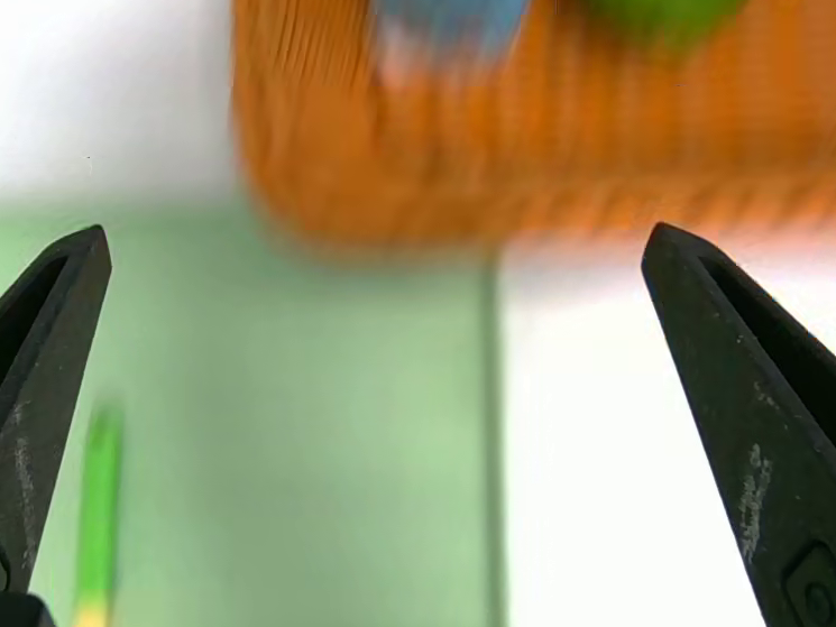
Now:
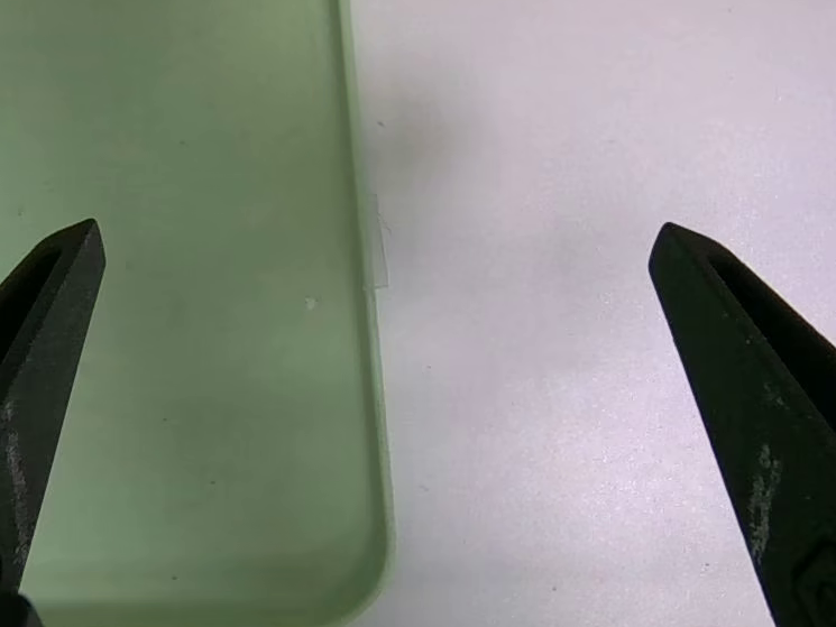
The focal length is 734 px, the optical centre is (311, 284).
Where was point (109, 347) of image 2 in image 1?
[276, 609]
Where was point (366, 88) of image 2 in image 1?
[508, 418]
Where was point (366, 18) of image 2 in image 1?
[511, 363]
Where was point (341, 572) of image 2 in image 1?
out of view
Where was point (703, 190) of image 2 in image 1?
hidden
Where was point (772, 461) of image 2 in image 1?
on the gripper
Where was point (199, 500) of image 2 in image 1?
out of view
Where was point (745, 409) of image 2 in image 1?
on the gripper
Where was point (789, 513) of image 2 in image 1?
on the gripper
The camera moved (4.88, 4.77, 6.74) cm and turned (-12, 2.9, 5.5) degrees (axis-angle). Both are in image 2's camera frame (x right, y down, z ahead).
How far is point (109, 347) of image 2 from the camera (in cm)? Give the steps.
Match in image 1: (276, 609)
Lens distortion: small
With the camera's turn undone = (276, 609) rotated by (12, -2.9, -5.5) degrees = (264, 443)
Disparity in x = 264 - 109 = 155 px
Pixels from centre = 264 - 311 = -47 px
Depth = (focal length × move right - pixels from centre × move ahead) / disparity = (734 × 4.88 - (-47) × 6.74) / 155 = (3581.92 - (-316.78)) / 155 = 3898.7 / 155 = 25.2 cm
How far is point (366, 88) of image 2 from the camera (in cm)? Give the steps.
Match in image 1: (508, 418)
Lens distortion: small
With the camera's turn undone = (508, 418) rotated by (12, -2.9, -5.5) degrees = (471, 245)
Disparity in y = 245 - 88 = 157 px
Pixels from centre = 245 - 284 = -39 px
Depth = (focal length × move down - pixels from centre × move ahead) / disparity = (734 × 4.77 - (-39) × 6.74) / 157 = (3501.18 - (-262.86)) / 157 = 3764.04 / 157 = 24.0 cm
